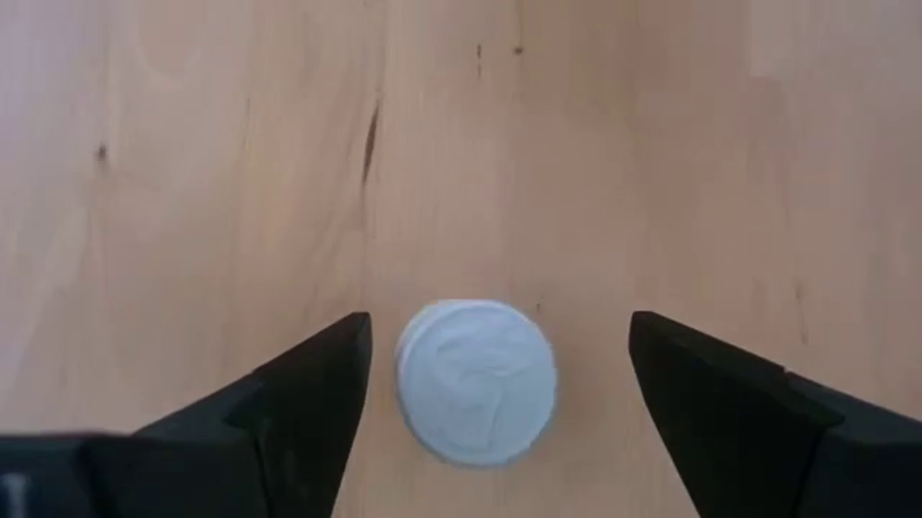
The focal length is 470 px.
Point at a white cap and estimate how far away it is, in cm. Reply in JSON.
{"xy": [476, 357], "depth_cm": 8.9}
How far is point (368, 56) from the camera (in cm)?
16.2
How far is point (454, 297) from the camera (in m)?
0.156
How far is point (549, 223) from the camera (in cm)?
16.3
